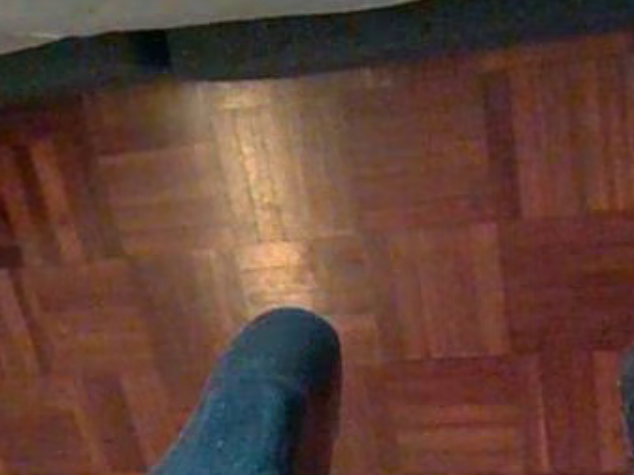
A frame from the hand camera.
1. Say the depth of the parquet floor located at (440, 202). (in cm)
68.2 cm
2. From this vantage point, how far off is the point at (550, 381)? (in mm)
693 mm
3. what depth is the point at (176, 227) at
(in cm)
78.1 cm
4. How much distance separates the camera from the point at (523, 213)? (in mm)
661 mm
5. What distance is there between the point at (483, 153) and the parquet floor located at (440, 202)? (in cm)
5.9 cm
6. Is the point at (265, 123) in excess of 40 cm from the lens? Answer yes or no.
Yes
